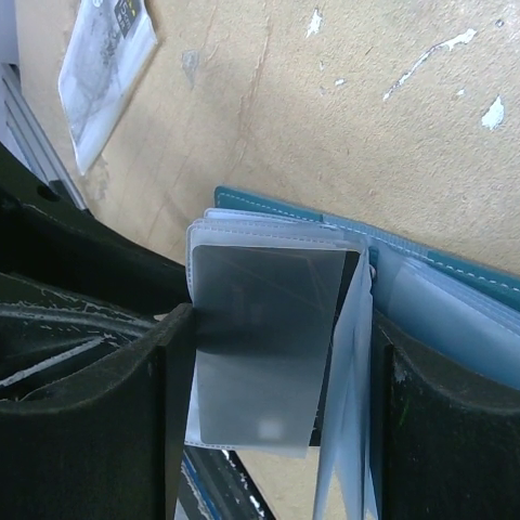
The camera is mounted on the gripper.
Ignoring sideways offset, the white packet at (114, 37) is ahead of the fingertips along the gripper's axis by 0.18 metres.
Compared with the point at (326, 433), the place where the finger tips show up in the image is higher.
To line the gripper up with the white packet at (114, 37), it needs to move 0.10 metres to the left.
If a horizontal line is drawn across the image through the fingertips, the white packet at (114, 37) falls above it.
